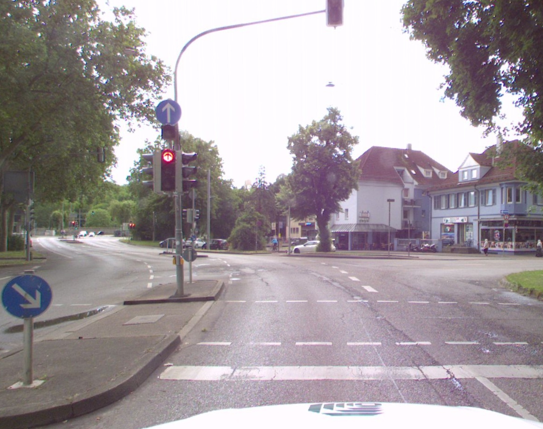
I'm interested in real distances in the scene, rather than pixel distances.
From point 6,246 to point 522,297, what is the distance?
4733 cm

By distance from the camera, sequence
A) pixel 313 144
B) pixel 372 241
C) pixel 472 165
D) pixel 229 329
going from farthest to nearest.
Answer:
1. pixel 372 241
2. pixel 472 165
3. pixel 313 144
4. pixel 229 329

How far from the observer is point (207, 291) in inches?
461

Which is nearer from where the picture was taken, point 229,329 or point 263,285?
point 229,329

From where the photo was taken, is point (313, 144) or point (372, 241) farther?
point (372, 241)

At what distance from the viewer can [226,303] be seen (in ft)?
33.2

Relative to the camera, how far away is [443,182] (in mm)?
51624

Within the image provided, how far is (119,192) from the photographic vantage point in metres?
57.2

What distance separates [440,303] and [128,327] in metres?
6.33

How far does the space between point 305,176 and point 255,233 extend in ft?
33.8

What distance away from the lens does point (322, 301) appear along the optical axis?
10278 millimetres

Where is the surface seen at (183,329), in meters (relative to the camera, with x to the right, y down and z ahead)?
(-1.30, 1.78, 7.24)

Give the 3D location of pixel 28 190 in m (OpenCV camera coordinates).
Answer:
(-13.81, -1.34, 28.94)

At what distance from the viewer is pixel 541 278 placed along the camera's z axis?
1472 centimetres

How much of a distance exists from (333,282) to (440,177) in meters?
51.6

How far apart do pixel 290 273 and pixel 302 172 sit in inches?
748

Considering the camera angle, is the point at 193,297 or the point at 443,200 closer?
the point at 193,297

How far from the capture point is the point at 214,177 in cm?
7550

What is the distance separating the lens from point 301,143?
36.8m

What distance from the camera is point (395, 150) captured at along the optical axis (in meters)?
63.3

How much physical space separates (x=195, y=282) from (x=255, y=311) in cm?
534

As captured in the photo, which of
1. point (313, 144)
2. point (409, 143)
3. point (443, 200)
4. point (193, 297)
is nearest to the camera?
point (193, 297)

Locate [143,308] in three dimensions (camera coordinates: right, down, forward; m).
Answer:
(-2.60, 1.99, 10.02)
